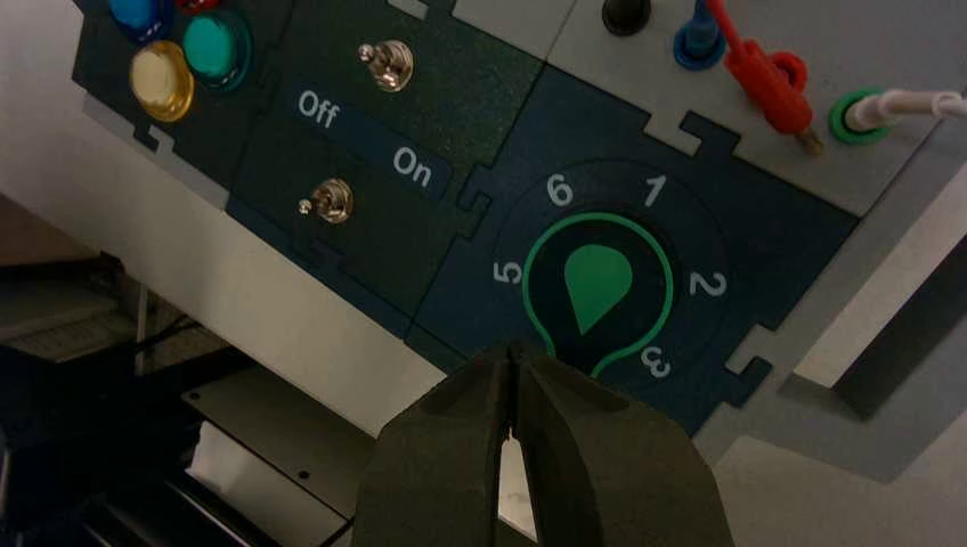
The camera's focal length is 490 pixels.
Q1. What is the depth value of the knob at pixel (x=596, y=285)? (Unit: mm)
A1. 133 millimeters

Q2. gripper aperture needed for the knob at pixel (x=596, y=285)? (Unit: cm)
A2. 4.1 centimeters

